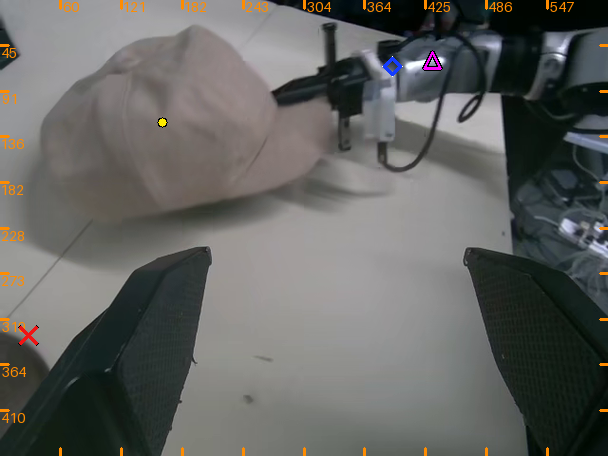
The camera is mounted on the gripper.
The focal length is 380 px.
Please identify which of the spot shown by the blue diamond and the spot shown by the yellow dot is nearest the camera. the spot shown by the yellow dot
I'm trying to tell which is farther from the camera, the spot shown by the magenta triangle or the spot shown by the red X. the spot shown by the magenta triangle
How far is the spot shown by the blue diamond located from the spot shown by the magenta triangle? 0.040 m
